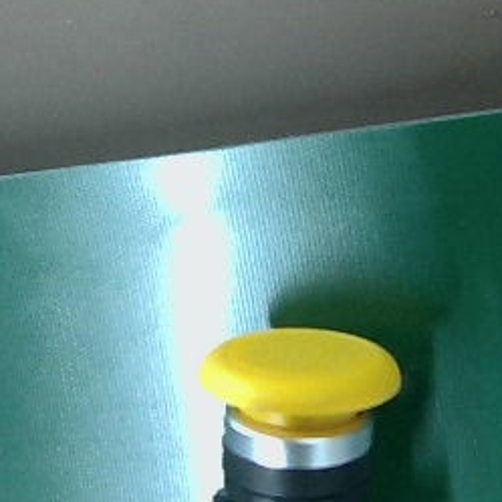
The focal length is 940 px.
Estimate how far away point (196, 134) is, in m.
0.277
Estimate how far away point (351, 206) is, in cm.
19.4
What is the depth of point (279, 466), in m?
0.176
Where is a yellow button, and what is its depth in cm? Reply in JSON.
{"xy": [295, 380], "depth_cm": 17.6}
